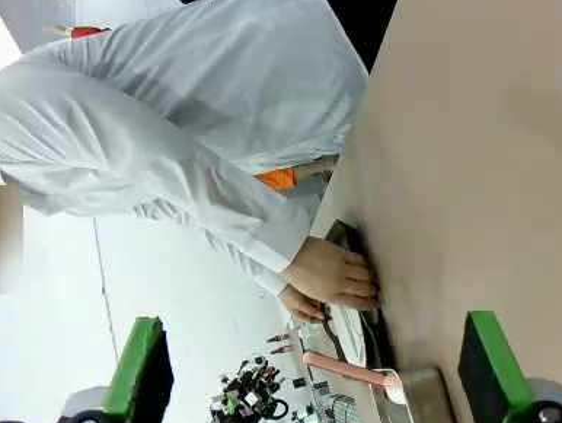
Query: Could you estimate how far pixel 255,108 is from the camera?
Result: 85.4 cm
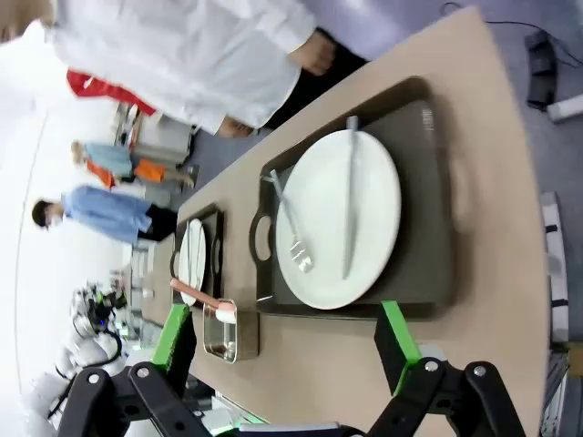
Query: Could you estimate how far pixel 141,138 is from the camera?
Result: 372.7 cm
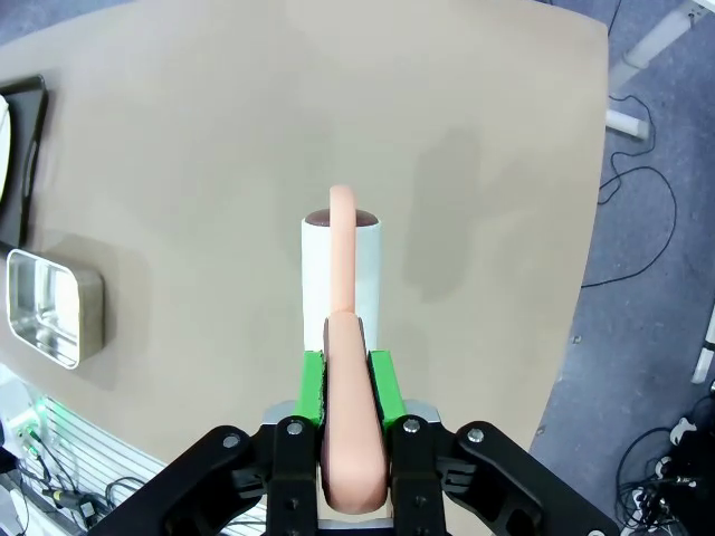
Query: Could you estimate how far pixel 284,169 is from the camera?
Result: 37.2 cm
